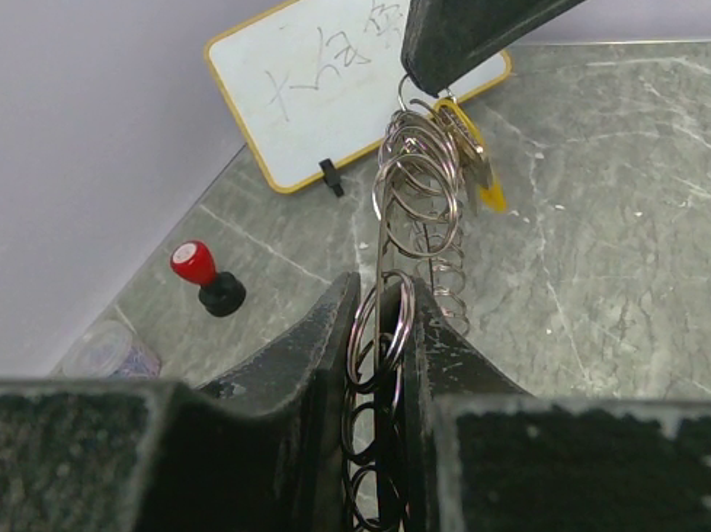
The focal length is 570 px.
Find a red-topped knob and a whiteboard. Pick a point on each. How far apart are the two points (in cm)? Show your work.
Red-topped knob: pixel (192, 259), depth ≈ 50.5 cm
Whiteboard: pixel (308, 74), depth ≈ 64.0 cm
Gap across the image ≈ 21.5 cm
Depth gap = 64.0 - 50.5 = 13.5 cm
Distance = sqrt(gap across the image^2 + depth gap^2) = sqrt(21.5^2 + 13.5^2) = 25.4 cm
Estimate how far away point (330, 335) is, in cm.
9.6
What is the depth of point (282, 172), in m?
0.614
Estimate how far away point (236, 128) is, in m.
0.759
